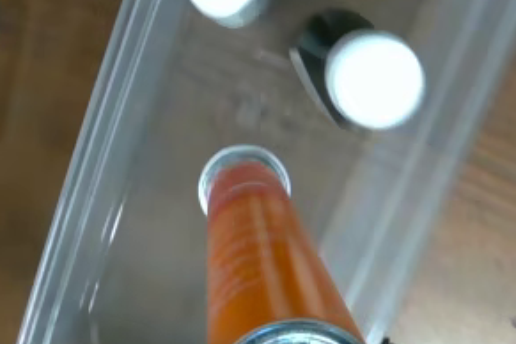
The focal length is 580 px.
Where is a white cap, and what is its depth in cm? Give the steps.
Location: (373, 73)
Opposite edges: (374, 31), (374, 128)
Size in the image = 128 − 31 = 97 px
True size ≈ 3.1 cm
Distance = focal length × true size / size in the image = 580 × 3.1 / 97 = 18.5 cm
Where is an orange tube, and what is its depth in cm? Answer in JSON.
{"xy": [270, 286], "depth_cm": 10.0}
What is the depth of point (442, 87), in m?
0.305
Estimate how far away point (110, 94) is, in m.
0.304
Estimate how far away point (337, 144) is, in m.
0.311
